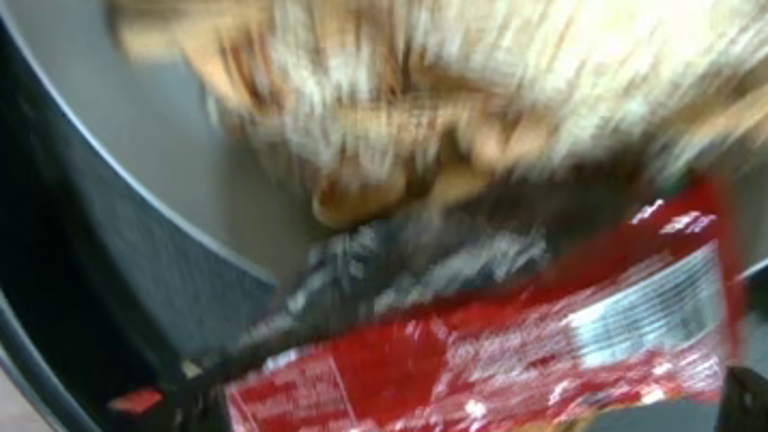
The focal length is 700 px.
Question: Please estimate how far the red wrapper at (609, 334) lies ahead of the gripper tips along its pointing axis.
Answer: approx. 3.4 centimetres

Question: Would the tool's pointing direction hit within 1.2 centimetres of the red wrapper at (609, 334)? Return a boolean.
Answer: false

